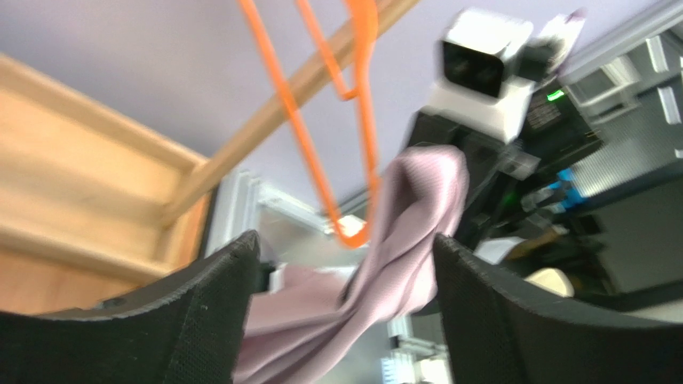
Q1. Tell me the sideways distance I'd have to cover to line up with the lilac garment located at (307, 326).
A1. left by 2.0 cm

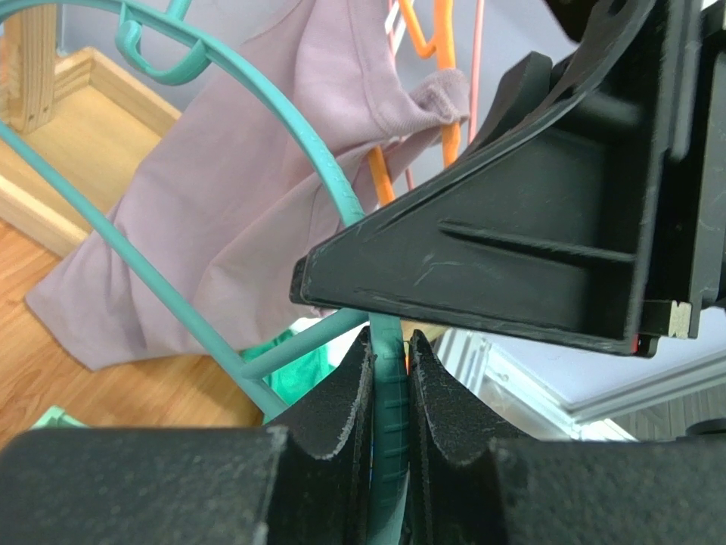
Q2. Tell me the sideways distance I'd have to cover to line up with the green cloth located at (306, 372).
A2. left by 9.5 cm

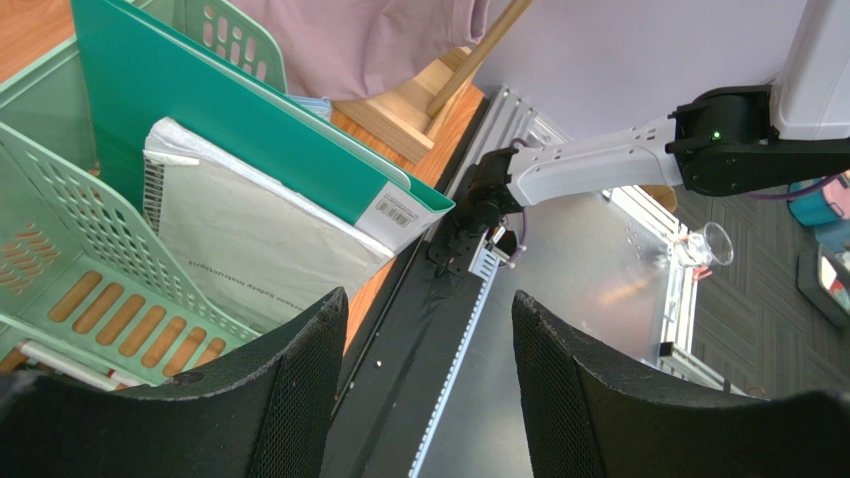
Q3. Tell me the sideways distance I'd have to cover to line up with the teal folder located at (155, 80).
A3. left by 17.2 cm

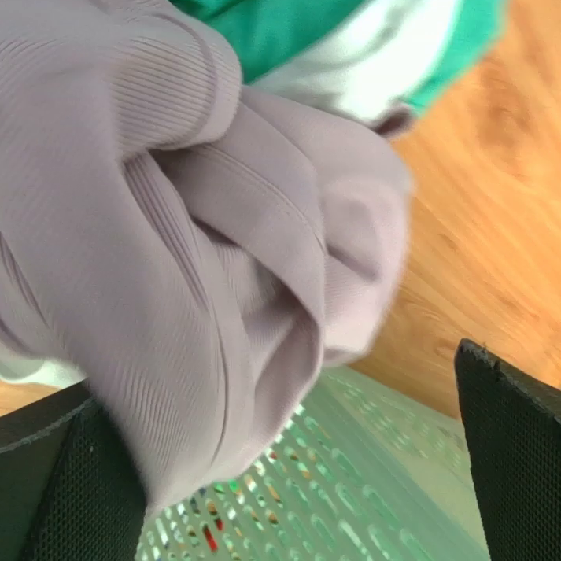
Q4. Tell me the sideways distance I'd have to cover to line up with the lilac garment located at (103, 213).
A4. left by 4.2 cm

